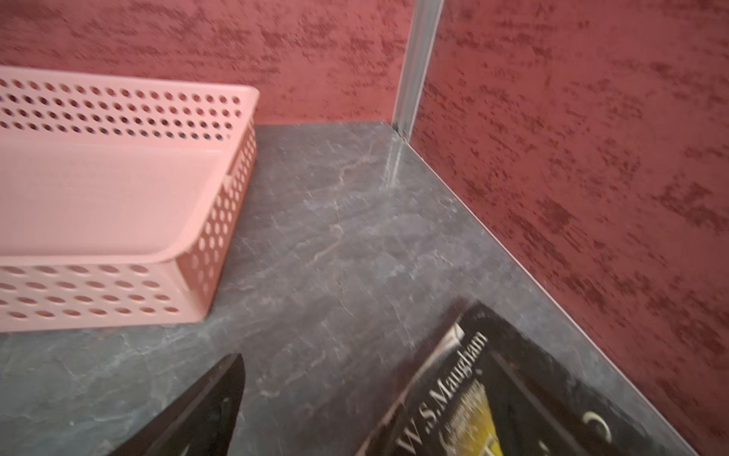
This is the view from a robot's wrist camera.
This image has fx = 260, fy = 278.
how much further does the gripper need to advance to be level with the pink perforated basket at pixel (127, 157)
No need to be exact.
26 cm
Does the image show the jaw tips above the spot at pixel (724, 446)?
yes
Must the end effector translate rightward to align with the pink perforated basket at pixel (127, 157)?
no
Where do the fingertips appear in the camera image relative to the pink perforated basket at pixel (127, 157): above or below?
below
